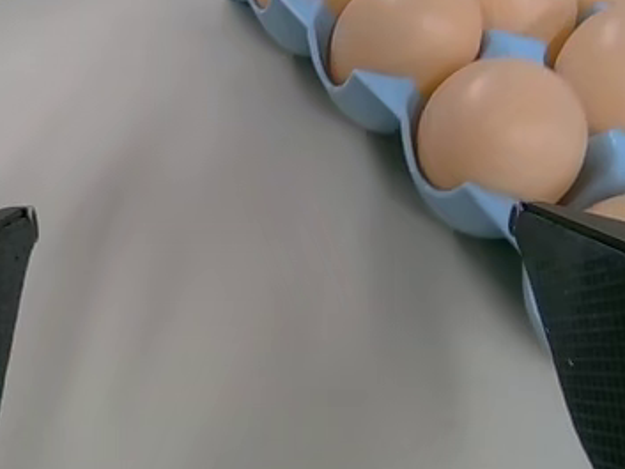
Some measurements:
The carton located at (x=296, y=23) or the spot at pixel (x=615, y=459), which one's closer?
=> Looks like the spot at pixel (x=615, y=459).
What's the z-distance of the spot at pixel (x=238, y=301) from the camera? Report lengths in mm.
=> Its depth is about 168 millimeters.
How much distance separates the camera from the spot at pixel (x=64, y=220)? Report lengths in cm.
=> Maybe 17.8 centimeters.
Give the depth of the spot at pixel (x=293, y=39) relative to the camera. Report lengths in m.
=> Around 0.230 meters.
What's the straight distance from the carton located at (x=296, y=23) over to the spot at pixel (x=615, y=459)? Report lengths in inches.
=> Roughly 6.7 inches.
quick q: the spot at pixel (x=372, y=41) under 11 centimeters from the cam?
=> Nope.
